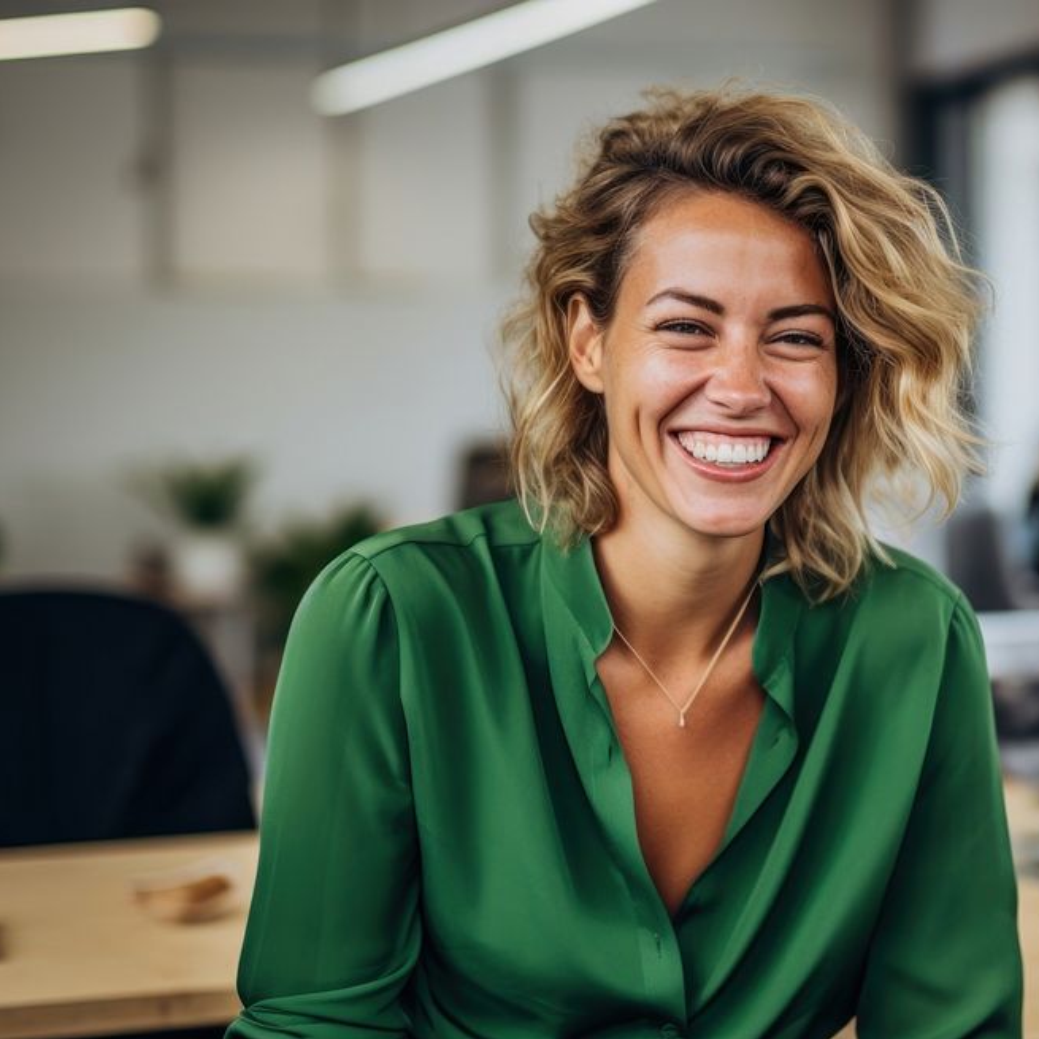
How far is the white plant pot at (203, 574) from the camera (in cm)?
653.5
